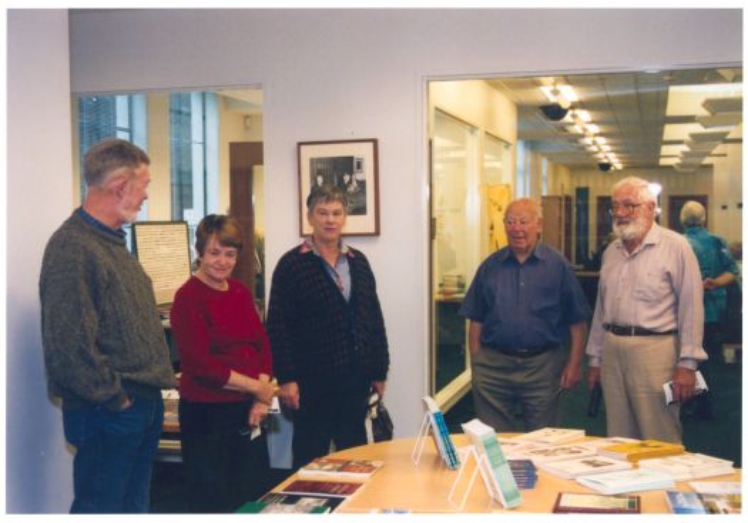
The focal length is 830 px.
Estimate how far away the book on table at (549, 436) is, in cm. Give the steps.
Edge pixels: (515, 436), (585, 436)
Actual span ≈ 24.6 cm
Span in pixels = 585 − 515 = 70 px
Distance from the camera = focal length × actual span ÷ span in pixels = 830 × 24.6 ÷ 70 = 291.7 cm
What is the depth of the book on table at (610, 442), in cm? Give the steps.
Edge pixels: (584, 444), (638, 441)
Actual span ≈ 19.1 cm
Span in pixels = √((638 − 584)² + (444 − 441)²) = 54 px
Distance from the camera = focal length × actual span ÷ span in pixels = 830 × 19.1 ÷ 54 = 293.6 cm
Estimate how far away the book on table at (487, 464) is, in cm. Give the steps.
Edge pixels: (474, 419), (511, 509)
Actual span ≈ 26.0 cm
Span in pixels = √((511 − 474)² + (509 − 419)²) = 97 px
Distance from the camera = focal length × actual span ÷ span in pixels = 830 × 26.0 ÷ 97 = 222.5 cm
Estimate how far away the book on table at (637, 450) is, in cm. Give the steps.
Edge pixels: (600, 451), (684, 451)
Actual span ≈ 27.6 cm
Span in pixels = 684 − 600 = 84 px
Distance from the camera = focal length × actual span ÷ span in pixels = 830 × 27.6 ÷ 84 = 272.7 cm
